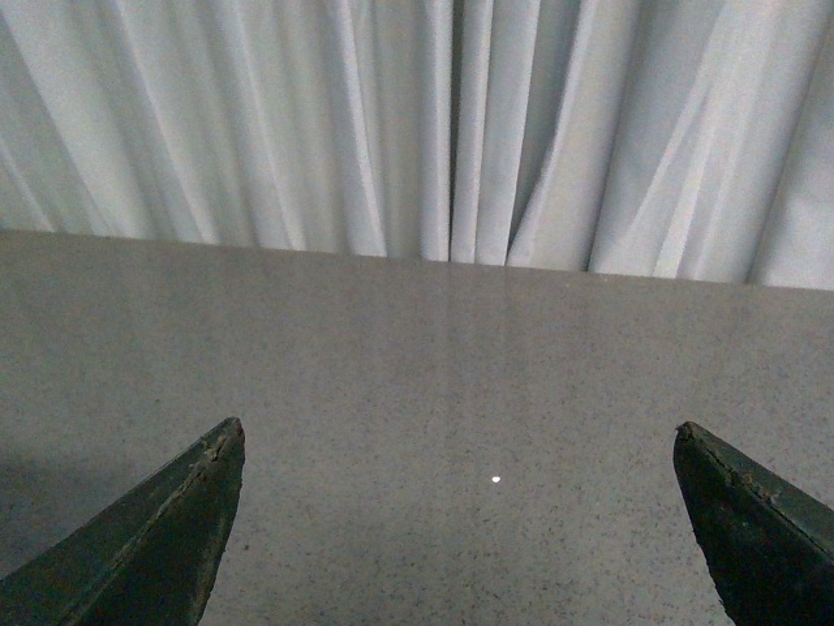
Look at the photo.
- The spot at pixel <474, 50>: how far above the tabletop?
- ~25.4 centimetres
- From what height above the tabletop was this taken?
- ~30.6 centimetres
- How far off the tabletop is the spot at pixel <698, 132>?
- ~18.3 centimetres
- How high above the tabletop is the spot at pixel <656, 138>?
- ~17.5 centimetres
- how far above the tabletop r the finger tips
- ~23.3 centimetres
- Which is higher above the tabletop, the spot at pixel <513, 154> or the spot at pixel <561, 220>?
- The spot at pixel <513, 154>
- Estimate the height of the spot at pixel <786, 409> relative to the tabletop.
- ~0.0 centimetres
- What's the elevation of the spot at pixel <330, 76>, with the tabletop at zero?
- ~22.6 centimetres
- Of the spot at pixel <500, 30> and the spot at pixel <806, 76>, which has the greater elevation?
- The spot at pixel <500, 30>
